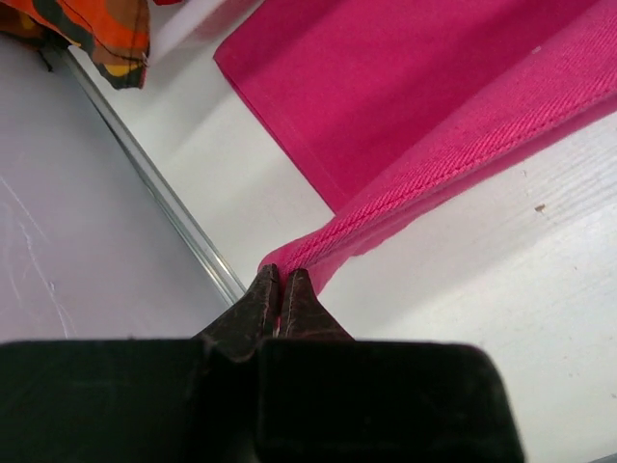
Out of pixel (x=301, y=321) and pixel (x=70, y=302), which is closer in? Use a full sentence.
Checking pixel (x=301, y=321) against pixel (x=70, y=302), the one with less depth is pixel (x=301, y=321).
Out of pixel (x=169, y=416) and pixel (x=301, y=134), which is closer in? Use a full sentence.
Checking pixel (x=169, y=416) against pixel (x=301, y=134), the one with less depth is pixel (x=169, y=416).
Out of pixel (x=589, y=238) and pixel (x=158, y=113), which is closer in? Use a full sentence.
Checking pixel (x=589, y=238) against pixel (x=158, y=113), the one with less depth is pixel (x=589, y=238).
depth of pixel (x=174, y=124)
Use a full sentence.
The camera sees pixel (x=174, y=124) at a depth of 0.359 m.
In three-dimensional space, how far apart are pixel (x=169, y=416) and pixel (x=158, y=113)? Use a full sentence.
Between pixel (x=169, y=416) and pixel (x=158, y=113), the distance is 0.376 m.
